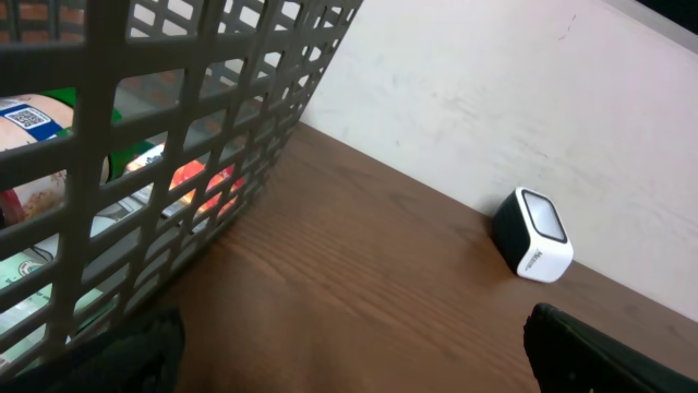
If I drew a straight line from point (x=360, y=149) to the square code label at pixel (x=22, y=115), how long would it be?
~47.8 centimetres
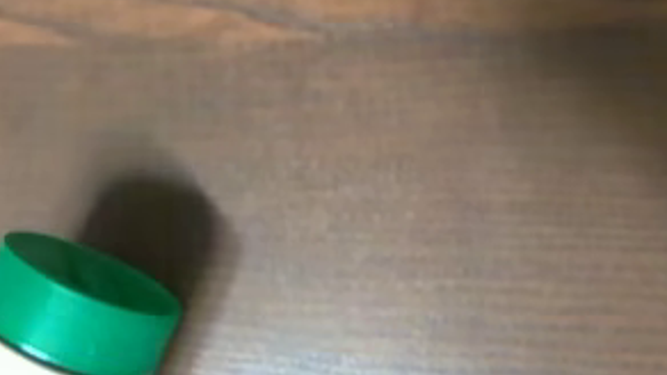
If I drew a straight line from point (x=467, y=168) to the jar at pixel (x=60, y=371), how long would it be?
~15.2 centimetres
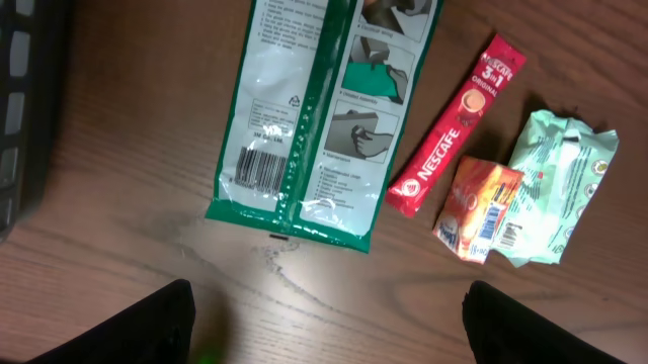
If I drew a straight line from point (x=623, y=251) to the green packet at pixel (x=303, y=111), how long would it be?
~32.8 centimetres
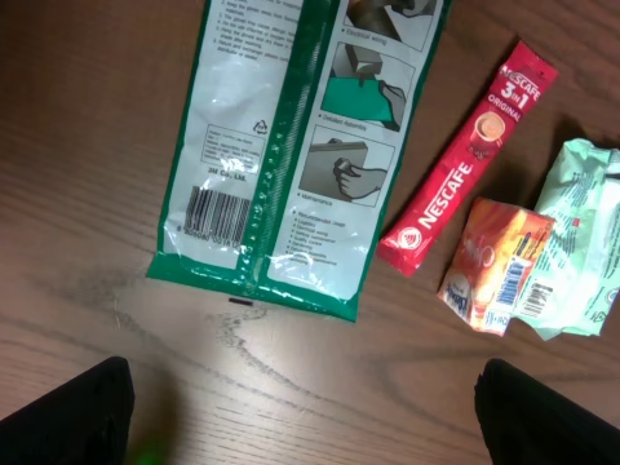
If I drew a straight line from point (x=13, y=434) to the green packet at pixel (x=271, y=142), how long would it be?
~20.5 centimetres
